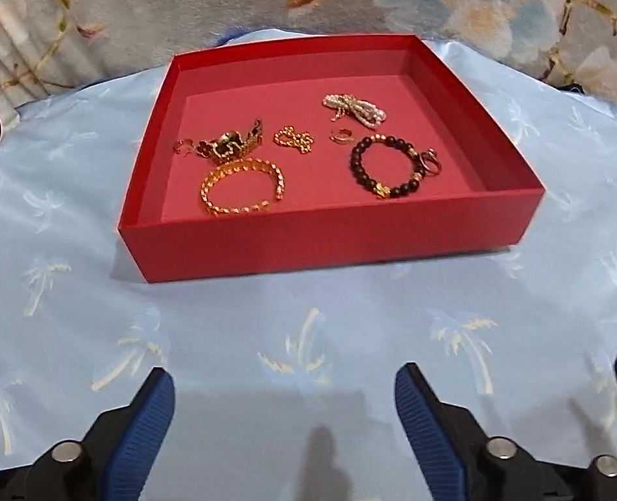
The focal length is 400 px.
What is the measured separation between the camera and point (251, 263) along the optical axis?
0.220 metres

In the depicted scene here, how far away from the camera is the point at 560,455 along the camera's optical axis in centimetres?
14.7

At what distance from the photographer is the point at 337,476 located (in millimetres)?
148

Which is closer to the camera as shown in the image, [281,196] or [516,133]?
[281,196]

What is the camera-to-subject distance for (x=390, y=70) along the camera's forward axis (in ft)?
1.249

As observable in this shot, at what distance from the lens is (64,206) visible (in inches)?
10.58

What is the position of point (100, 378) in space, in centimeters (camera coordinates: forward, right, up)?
(17.5, -10.5, -6.5)

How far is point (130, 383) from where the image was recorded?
0.175 metres

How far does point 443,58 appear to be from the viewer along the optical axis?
37.6 centimetres

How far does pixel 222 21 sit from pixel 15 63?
305mm

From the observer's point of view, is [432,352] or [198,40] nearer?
[432,352]

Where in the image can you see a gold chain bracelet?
(241, 188)

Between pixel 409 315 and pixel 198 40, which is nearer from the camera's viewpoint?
pixel 409 315

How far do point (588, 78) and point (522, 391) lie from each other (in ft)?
1.436

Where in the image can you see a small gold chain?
(295, 140)

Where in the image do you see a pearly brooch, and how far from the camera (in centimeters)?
(355,107), 32.3 centimeters

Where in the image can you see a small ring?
(342, 136)

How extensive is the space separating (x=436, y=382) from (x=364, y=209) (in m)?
0.093

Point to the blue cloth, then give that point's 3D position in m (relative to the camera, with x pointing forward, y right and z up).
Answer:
(282, 337), at (0.200, -0.013, -0.044)

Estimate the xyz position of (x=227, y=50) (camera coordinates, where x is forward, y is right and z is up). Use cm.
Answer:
(34.6, -7.5, 19.4)

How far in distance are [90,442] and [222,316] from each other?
5.36 inches

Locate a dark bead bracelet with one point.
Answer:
[389, 165]

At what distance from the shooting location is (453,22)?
1.194 ft
